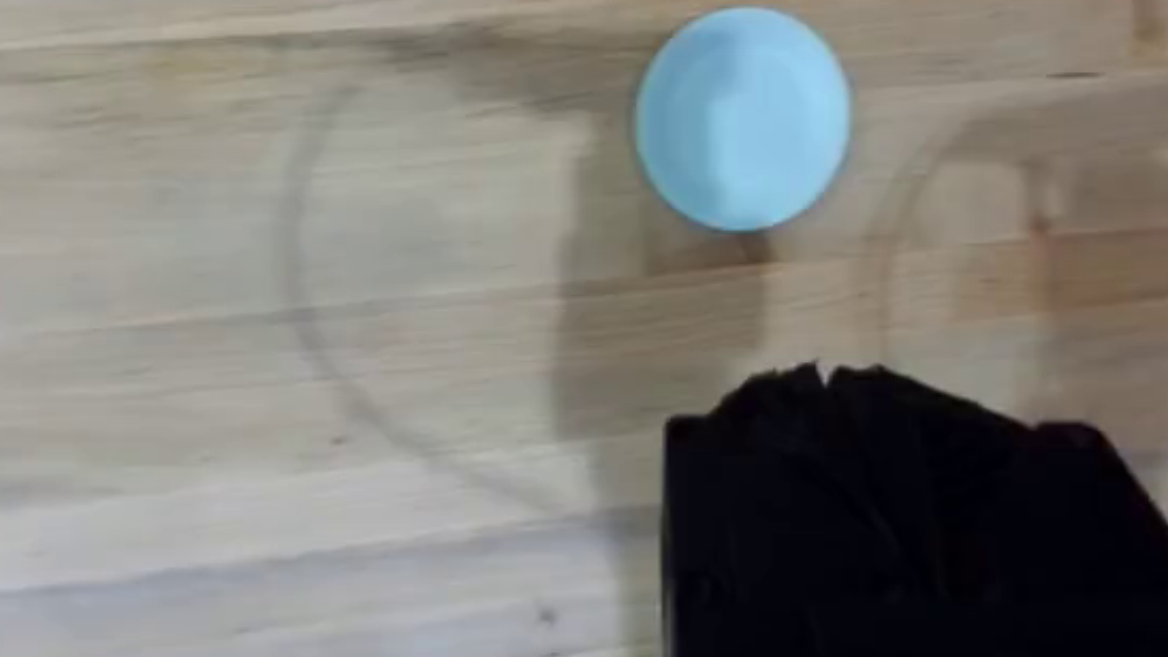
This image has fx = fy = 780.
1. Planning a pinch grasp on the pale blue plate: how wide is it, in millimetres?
Close to 117 millimeters.
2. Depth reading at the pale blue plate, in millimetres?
I'd say 417 millimeters.
